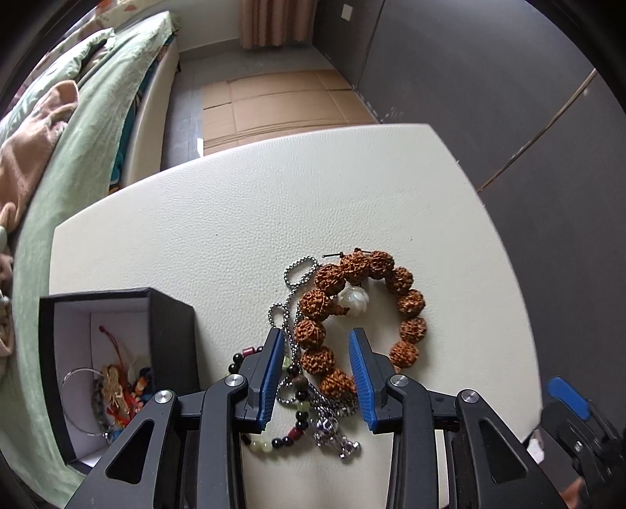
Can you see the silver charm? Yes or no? yes
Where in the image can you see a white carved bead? column 354, row 299
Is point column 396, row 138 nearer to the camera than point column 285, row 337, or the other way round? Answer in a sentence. Comparing point column 285, row 337 with point column 396, row 138, the nearer to the camera is point column 285, row 337.
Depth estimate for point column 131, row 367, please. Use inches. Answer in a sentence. From the viewpoint of this photo, point column 131, row 367 is 4 inches away.
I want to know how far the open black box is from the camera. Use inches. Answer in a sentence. Measured from the camera, the open black box is 4 inches away.
